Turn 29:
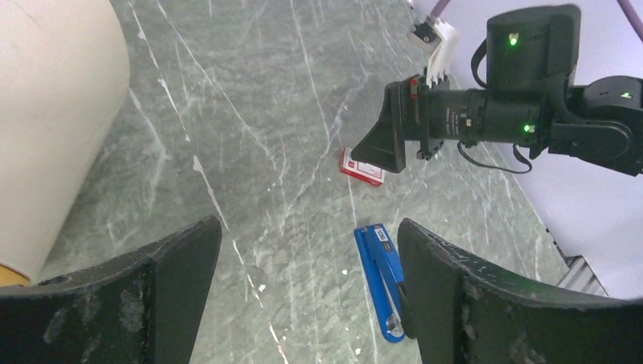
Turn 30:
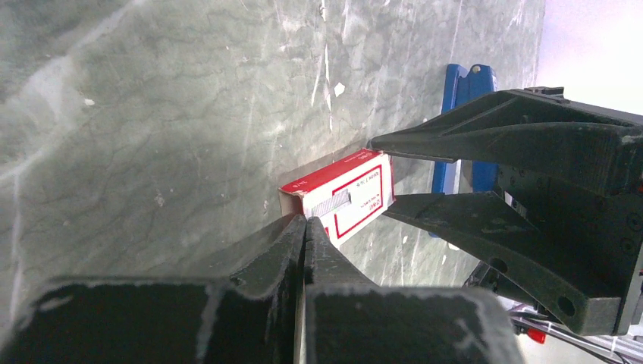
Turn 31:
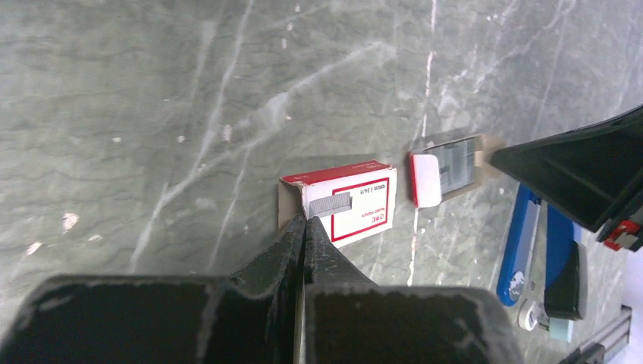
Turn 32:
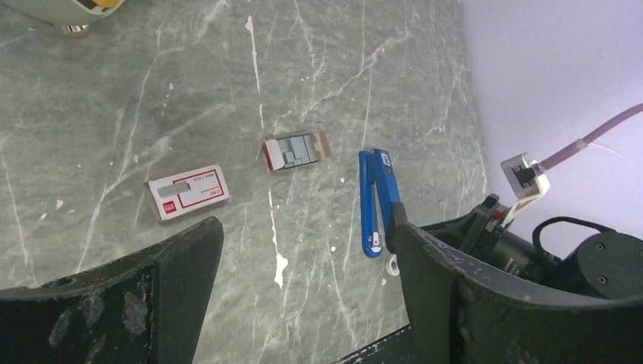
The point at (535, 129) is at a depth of 74.1 cm.
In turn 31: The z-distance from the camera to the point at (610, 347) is 56.1 cm.
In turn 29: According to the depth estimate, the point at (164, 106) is 40.4 cm from the camera.
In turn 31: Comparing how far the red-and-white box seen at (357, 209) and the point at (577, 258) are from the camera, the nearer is the red-and-white box seen at (357, 209).
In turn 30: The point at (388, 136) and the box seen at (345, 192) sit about 5.2 cm from each other.
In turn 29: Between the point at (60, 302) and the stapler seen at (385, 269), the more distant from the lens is the stapler seen at (385, 269).
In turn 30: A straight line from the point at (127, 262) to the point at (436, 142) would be 14.2 cm long.
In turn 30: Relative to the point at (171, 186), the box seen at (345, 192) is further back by 5.2 cm.
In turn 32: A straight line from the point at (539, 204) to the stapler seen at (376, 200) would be 50.4 cm long.
